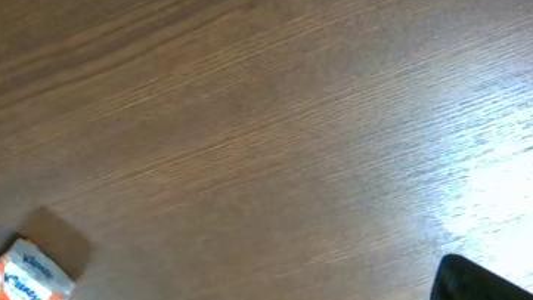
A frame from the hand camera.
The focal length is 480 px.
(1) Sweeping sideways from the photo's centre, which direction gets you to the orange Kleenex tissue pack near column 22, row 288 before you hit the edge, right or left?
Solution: left
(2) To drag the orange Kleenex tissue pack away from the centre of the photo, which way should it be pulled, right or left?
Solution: left
